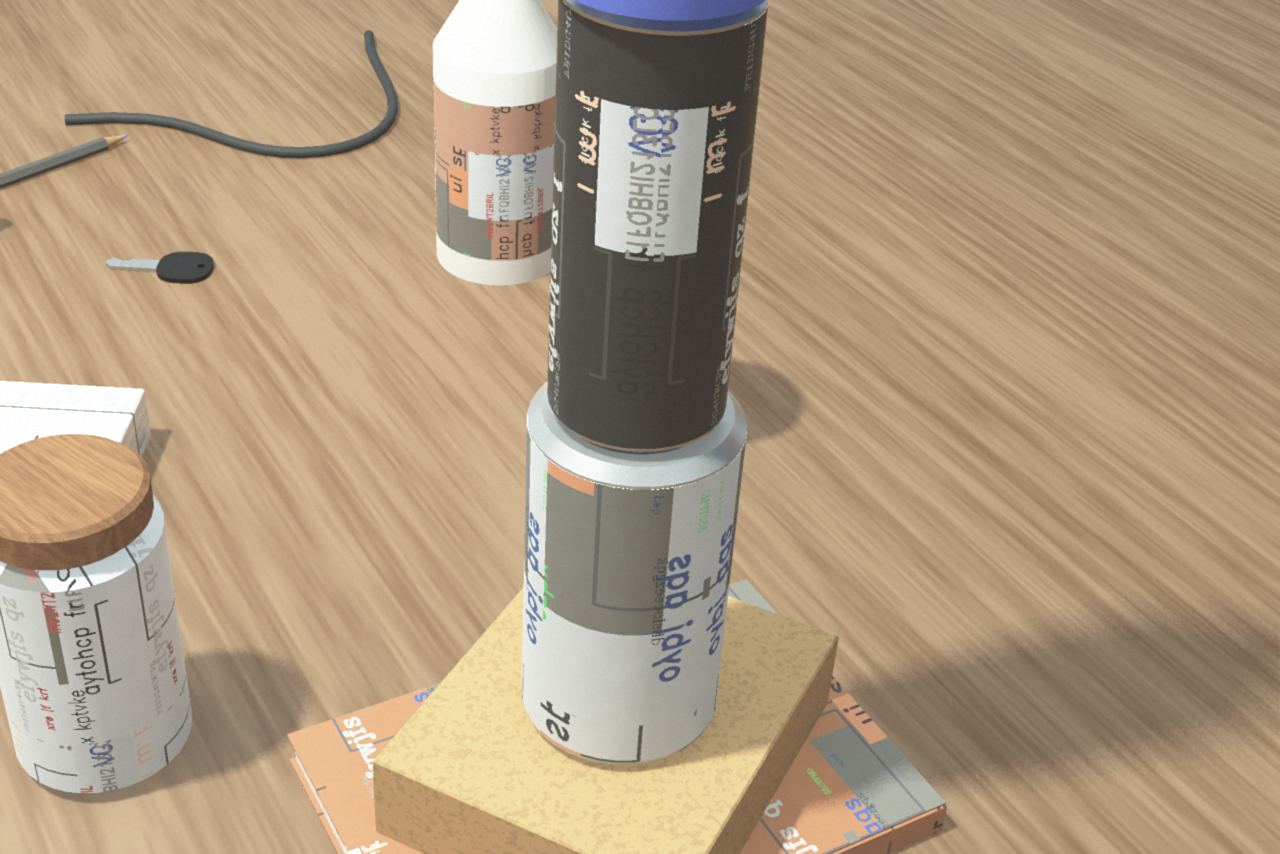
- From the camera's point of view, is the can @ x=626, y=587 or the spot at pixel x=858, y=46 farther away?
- Of the spot at pixel x=858, y=46 and the can @ x=626, y=587, the camera is farther from the spot at pixel x=858, y=46.
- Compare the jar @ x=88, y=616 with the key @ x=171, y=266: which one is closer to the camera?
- Looking at the jar @ x=88, y=616 and the key @ x=171, y=266, the camera sits closer to the jar.
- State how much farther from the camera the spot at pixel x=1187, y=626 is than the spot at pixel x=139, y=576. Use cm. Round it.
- The offset in depth of the spot at pixel x=1187, y=626 relative to the spot at pixel x=139, y=576 is 15 cm.
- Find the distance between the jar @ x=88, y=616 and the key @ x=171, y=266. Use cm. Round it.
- The jar @ x=88, y=616 and the key @ x=171, y=266 sit about 37 cm from each other.
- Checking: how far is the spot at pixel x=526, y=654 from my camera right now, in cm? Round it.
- The distance from the camera to the spot at pixel x=526, y=654 is 55 cm.
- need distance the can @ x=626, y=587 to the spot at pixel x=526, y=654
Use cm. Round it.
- Going straight from the can @ x=626, y=587 to the spot at pixel x=526, y=654 covers 6 cm.
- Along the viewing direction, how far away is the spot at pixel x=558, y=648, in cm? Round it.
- From where the picture was taken, the spot at pixel x=558, y=648 is about 52 cm away.
